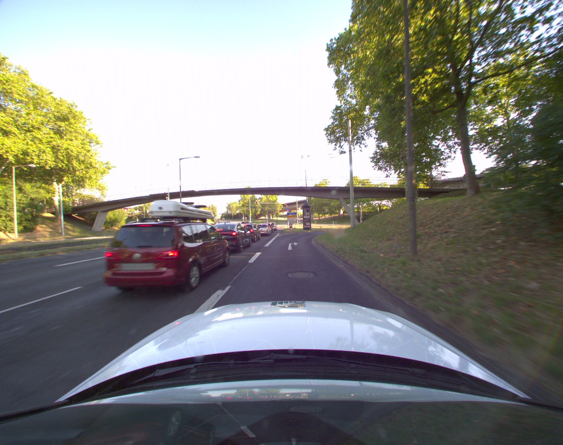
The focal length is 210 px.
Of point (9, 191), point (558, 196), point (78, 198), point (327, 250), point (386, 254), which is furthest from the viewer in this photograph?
point (78, 198)

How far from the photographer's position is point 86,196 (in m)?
46.7

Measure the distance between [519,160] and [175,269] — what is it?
25.9 feet

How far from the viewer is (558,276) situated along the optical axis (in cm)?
356

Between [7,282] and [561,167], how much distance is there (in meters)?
13.3

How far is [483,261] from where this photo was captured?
493 cm

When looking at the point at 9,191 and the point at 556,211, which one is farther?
the point at 9,191

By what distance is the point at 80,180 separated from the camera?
43.2m

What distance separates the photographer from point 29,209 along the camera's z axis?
30.9 m

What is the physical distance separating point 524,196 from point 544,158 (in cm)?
136

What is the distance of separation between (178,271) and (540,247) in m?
7.85

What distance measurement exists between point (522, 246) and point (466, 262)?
47.8 inches

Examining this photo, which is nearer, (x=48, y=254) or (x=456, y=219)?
(x=456, y=219)

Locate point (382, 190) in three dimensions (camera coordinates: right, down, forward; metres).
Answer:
(12.24, -3.84, 26.56)

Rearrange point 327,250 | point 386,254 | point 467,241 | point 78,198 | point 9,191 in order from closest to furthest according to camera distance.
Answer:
point 467,241 < point 386,254 < point 327,250 < point 9,191 < point 78,198

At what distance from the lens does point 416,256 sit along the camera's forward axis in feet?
21.5

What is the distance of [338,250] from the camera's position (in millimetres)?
8961

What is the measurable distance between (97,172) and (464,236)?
55.0 metres

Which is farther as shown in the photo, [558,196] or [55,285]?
[55,285]

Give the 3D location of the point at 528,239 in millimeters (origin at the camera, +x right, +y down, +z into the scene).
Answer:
(5801, 419, 5032)

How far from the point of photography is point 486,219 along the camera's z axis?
681 cm

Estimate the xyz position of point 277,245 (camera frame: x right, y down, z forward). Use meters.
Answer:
(-0.50, 1.56, 13.81)

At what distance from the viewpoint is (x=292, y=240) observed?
56.7 feet
